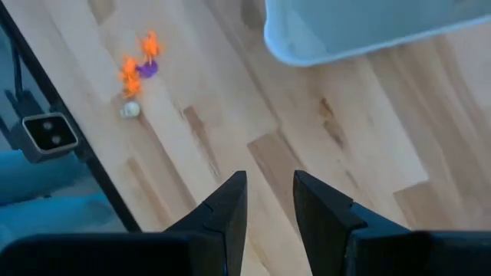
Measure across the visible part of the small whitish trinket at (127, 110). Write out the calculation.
Actual size ~ 2.2 cm
Opposite edges: (120, 110), (140, 110)
Apparent size = 140 - 120 = 20 px
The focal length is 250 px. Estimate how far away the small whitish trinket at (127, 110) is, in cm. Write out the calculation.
Depth = focal length * actual size / apparent size = 250 * 2.2 / 20 = 27.5 cm
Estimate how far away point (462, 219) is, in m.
0.21
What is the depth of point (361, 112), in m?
0.22
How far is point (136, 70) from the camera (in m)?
0.27
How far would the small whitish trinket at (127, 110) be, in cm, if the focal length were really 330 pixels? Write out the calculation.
Depth = focal length * actual size / apparent size = 330 * 2.2 / 20 = 36.3 cm
